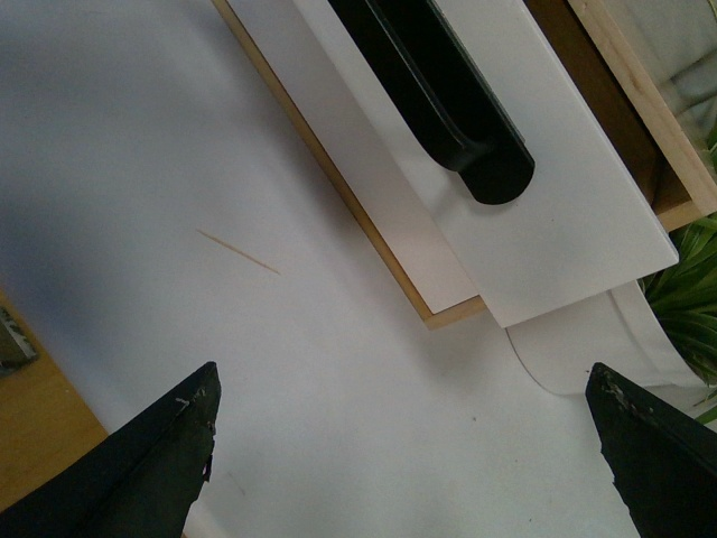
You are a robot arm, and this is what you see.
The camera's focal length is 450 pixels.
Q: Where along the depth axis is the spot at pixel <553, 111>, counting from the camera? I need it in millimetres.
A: 166 millimeters
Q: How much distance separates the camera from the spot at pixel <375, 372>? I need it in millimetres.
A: 312 millimeters
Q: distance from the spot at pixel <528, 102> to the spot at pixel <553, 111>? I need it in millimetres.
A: 10 millimeters
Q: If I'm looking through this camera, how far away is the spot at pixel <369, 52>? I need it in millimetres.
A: 168 millimeters
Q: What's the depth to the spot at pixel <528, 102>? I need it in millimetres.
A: 169 millimeters
